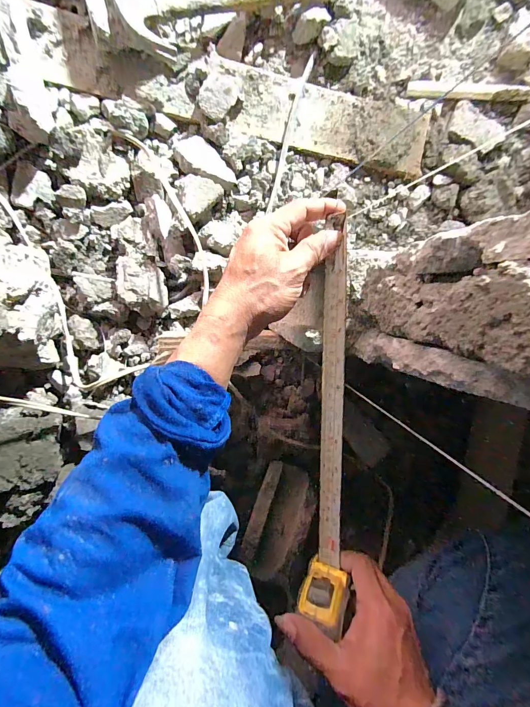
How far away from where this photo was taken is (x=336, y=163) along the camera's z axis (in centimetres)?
58.0

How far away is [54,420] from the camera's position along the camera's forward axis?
1.501 ft

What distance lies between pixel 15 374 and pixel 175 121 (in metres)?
0.457

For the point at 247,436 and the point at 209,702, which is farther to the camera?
the point at 247,436

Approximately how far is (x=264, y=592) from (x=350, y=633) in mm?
315

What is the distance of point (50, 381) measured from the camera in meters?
0.536

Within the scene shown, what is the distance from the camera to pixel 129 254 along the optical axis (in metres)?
0.508

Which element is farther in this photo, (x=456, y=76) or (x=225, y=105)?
(x=456, y=76)

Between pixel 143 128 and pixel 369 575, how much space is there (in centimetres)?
62.8

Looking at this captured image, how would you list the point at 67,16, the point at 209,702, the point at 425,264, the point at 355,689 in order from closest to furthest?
the point at 209,702, the point at 425,264, the point at 355,689, the point at 67,16

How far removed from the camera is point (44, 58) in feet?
1.550

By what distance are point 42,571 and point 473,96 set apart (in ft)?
2.773

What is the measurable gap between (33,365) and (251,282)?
17.29 inches

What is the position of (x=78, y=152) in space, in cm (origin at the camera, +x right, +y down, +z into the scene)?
(-27.6, -29.6, 48.6)

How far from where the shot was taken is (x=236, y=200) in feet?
1.810

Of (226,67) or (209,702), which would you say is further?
(226,67)

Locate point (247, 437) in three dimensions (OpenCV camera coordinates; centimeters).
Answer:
(-3.1, 14.2, 58.0)

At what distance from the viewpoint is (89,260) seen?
53.5 centimetres

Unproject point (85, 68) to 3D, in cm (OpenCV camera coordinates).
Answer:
(-27.0, -42.6, 49.1)

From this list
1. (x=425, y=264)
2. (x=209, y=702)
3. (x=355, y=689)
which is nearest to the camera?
(x=209, y=702)

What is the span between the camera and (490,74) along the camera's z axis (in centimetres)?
60.8

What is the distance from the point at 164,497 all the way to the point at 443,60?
31.30 inches

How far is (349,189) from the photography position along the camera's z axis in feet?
1.885
